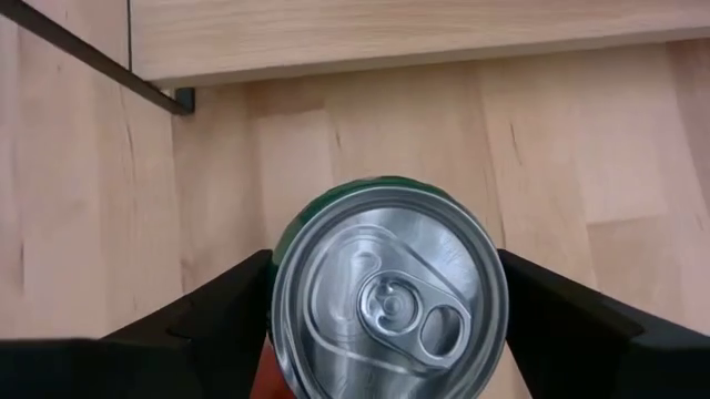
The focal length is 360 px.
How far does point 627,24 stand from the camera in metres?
0.172

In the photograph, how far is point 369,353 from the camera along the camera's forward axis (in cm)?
8.6

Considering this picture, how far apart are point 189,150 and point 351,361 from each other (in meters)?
0.175

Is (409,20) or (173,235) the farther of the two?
(173,235)

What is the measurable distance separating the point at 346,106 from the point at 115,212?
0.150 metres

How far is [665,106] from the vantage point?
20.7 cm

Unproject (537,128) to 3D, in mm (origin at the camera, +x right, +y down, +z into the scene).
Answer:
(107, -43, 208)

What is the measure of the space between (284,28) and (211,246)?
0.125 m

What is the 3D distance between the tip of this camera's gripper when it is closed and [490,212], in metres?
0.117

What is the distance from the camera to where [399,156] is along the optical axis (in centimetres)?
20.9

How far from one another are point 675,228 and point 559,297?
0.187 m

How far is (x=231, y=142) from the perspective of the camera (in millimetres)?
213

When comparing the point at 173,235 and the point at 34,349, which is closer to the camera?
the point at 34,349

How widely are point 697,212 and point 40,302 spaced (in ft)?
1.240

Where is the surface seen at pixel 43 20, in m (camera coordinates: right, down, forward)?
(-0.109, -0.064, 0.126)

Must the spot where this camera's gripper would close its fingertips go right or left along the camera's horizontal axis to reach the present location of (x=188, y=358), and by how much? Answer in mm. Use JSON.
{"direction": "left", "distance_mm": 37}

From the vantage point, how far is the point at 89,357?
39 mm

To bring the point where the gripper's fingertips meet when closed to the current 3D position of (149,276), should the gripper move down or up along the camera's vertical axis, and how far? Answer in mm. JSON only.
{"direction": "down", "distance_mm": 24}

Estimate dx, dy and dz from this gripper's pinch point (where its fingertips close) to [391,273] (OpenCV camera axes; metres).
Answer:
(-0.001, -0.001, -0.020)

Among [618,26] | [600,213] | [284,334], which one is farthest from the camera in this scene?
[600,213]

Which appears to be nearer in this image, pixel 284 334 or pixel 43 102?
pixel 284 334

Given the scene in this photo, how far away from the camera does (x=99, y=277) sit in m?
0.207

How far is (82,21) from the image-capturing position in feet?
0.738

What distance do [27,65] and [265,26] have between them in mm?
167

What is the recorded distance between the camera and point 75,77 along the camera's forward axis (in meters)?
0.221

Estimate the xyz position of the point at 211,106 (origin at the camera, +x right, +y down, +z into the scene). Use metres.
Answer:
(-0.085, -0.057, 0.216)

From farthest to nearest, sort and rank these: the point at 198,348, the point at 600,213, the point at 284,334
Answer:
the point at 600,213
the point at 284,334
the point at 198,348
